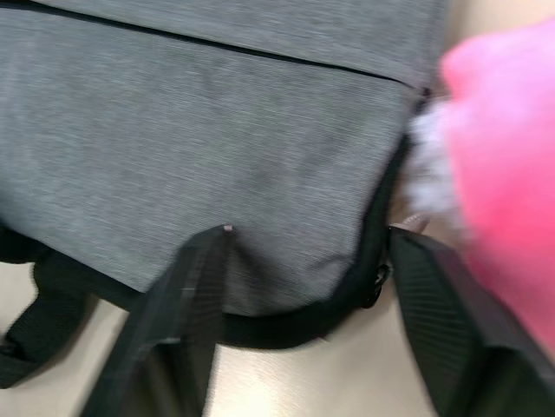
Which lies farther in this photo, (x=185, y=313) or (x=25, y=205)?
(x=25, y=205)

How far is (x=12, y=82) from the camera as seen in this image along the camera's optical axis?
0.128 metres

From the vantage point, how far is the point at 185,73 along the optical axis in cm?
11.5

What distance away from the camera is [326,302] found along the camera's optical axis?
100 mm

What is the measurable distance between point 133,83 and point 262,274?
3.13 inches

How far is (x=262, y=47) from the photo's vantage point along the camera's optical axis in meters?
0.111

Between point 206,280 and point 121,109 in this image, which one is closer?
point 206,280

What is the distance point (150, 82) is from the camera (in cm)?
11.7

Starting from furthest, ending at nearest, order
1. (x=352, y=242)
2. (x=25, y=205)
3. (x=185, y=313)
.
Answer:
(x=25, y=205) > (x=352, y=242) > (x=185, y=313)

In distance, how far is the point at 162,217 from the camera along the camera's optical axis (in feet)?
0.345

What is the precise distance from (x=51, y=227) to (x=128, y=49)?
0.226 feet

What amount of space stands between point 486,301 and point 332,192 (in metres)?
0.047

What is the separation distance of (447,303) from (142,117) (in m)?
0.104

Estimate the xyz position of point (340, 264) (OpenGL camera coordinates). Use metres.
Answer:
(0.018, -0.017, -0.097)

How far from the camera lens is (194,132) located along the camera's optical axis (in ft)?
0.355

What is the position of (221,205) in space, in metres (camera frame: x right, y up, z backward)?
(-0.017, 0.000, -0.103)

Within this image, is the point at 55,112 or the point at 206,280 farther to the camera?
the point at 55,112

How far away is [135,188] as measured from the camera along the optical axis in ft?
0.354

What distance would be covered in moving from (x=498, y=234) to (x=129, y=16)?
5.68 inches

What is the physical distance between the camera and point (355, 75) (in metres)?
0.102

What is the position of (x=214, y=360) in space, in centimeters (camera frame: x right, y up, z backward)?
(-1.4, -3.5, -7.7)

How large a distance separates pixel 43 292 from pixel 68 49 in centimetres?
10.1

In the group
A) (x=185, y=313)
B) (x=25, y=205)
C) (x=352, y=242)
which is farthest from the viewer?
(x=25, y=205)
